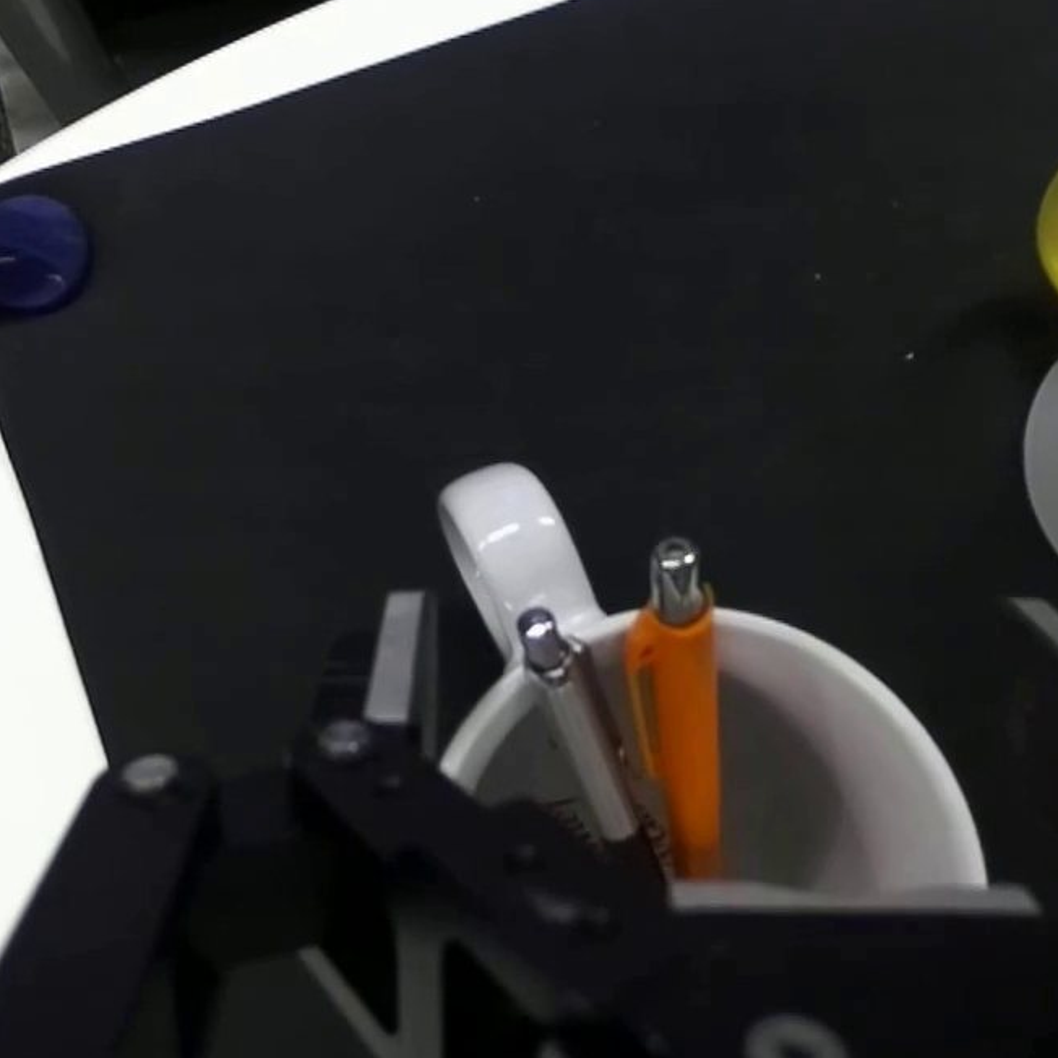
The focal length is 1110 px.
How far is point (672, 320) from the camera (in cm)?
28.8
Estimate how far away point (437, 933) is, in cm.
9.5
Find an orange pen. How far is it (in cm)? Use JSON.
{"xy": [687, 735], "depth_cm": 16.9}
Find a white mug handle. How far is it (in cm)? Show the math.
Location: (498, 516)
Endpoints: (463, 578), (569, 532)
Apparent size = sqrt((569 - 463)**2 + (578 - 532)**2) = 116 px
Real size ~ 2.0 cm
Distance from the camera = focal length * real size / apparent size = 1110 * 2.0 / 116 = 19.1 cm
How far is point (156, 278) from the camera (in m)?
0.29
